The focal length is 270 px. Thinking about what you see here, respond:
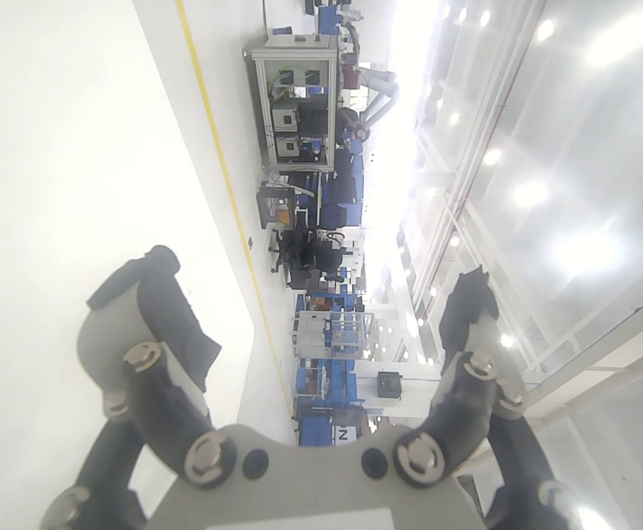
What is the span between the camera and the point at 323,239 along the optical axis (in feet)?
16.427

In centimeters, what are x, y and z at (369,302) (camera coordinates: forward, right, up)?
(754.4, 131.0, -103.7)

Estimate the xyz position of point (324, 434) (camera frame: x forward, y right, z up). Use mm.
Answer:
(6225, 70, -3825)

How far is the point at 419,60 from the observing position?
552.9 centimetres

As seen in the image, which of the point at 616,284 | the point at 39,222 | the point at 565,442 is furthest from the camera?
the point at 565,442

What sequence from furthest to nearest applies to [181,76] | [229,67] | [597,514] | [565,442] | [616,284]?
1. [565,442]
2. [597,514]
3. [616,284]
4. [229,67]
5. [181,76]

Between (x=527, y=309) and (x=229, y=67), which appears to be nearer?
(x=229, y=67)

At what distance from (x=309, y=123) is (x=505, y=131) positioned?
152.36 inches

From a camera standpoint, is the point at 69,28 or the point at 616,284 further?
the point at 616,284

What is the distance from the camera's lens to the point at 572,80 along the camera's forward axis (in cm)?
377.3

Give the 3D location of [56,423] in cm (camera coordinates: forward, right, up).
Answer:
(27.0, -25.8, -15.5)

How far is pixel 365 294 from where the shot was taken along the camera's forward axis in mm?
7485

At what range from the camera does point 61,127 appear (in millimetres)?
272

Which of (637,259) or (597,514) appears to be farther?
(597,514)

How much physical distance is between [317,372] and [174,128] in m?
6.782

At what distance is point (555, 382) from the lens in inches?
192.20

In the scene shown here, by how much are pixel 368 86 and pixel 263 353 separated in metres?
3.645

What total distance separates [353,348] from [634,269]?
5.137 metres

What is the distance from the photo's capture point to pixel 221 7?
2.209m

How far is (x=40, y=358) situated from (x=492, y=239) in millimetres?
6648

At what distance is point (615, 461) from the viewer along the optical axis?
4150 millimetres

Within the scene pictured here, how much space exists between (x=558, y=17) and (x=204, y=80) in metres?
5.003

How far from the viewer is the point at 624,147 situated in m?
3.302
